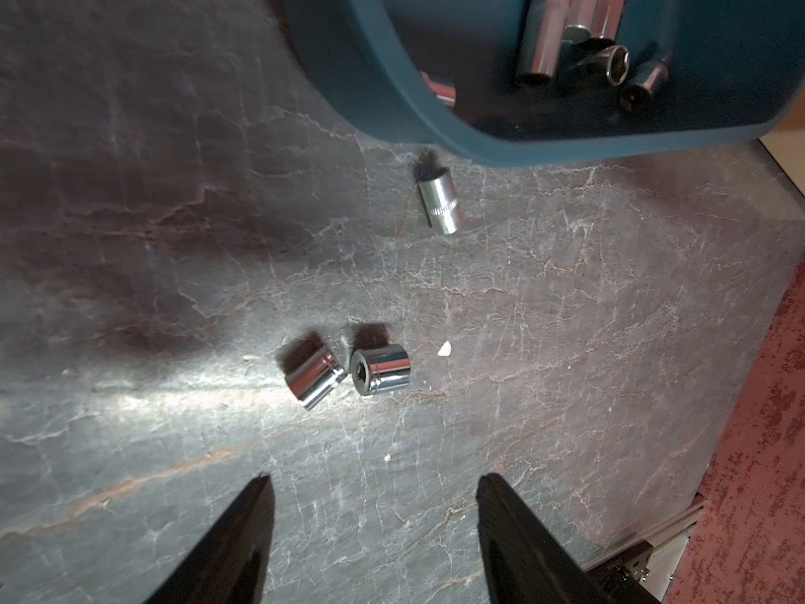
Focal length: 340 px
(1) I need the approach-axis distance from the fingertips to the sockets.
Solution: Looks like 0.054 m.
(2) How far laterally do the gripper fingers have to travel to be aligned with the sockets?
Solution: Probably 0.002 m right.
